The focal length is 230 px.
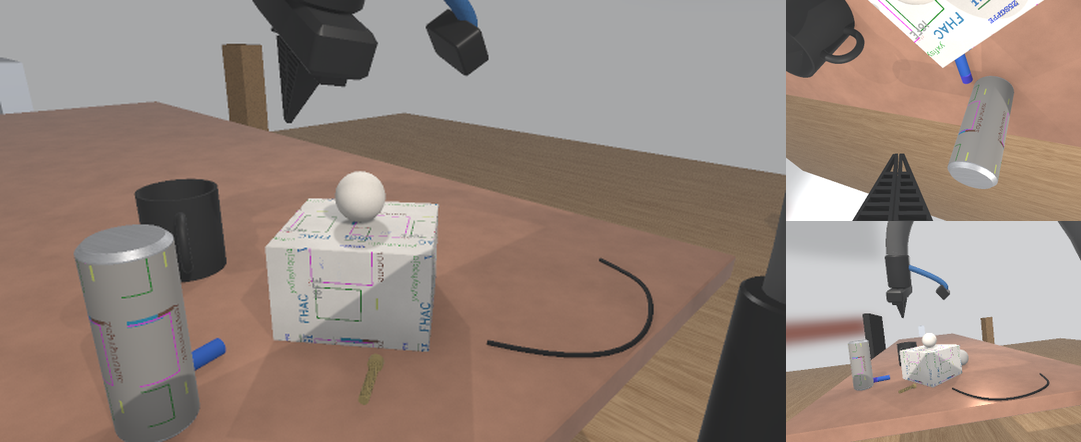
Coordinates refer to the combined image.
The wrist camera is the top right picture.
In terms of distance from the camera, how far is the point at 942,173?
263.3 centimetres

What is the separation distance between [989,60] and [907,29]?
5.48 inches

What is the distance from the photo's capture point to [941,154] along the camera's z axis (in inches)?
89.82

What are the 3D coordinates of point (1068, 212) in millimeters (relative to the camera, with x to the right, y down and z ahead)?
(1280, 968, 2302)

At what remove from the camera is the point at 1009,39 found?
0.259 meters

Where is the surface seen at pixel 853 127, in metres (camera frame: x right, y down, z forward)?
(-0.874, 0.192, 2.500)

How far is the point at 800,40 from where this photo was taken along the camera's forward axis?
0.237 meters

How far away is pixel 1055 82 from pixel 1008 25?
0.093 metres

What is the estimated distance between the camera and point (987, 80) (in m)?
0.297

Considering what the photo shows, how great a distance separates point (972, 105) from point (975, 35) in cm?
12.7

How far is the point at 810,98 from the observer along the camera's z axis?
1.760ft

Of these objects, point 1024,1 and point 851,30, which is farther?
point 851,30

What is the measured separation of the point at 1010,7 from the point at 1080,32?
0.128 metres

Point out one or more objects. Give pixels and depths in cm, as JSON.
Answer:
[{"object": "can", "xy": [982, 134], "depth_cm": 24.8}, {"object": "mug", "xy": [810, 26], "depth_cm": 24.7}, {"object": "battery", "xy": [964, 69], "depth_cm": 29.5}]

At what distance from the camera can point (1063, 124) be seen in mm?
332

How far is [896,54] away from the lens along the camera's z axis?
333mm
